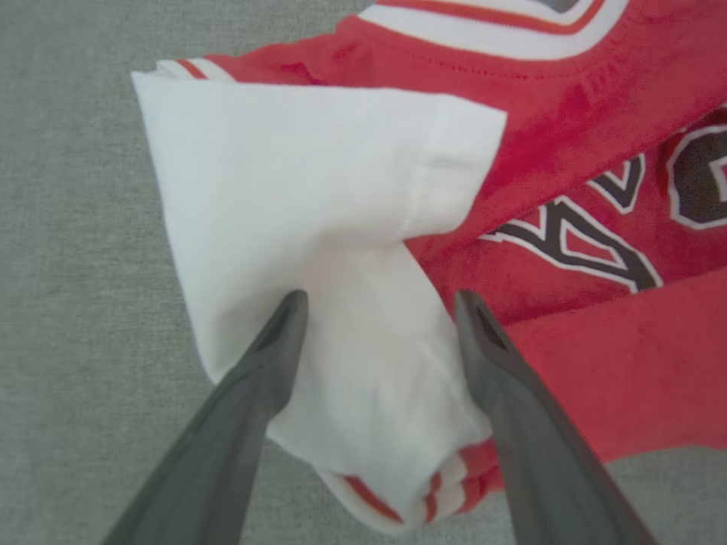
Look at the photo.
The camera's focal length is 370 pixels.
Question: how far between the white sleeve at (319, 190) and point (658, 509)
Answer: Straight line: 139 millimetres.

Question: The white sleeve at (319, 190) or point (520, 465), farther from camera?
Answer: The white sleeve at (319, 190) is more distant.

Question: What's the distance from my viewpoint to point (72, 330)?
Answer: I'd estimate 119 millimetres.

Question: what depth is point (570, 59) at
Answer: I'd estimate 95 millimetres.

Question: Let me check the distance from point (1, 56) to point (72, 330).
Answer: approx 116 millimetres

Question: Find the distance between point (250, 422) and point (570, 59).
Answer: Around 118 millimetres, point to point.

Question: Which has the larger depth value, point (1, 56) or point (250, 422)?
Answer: Point (1, 56) is farther.

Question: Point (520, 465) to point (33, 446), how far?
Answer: ~141 millimetres

